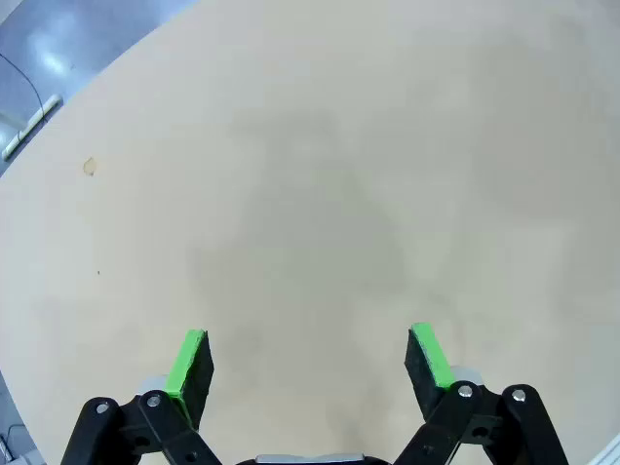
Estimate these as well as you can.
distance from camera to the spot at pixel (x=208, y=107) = 285 mm
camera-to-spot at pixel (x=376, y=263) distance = 251 mm
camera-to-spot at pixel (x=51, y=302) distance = 282 mm
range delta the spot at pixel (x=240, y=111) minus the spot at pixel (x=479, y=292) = 42 mm
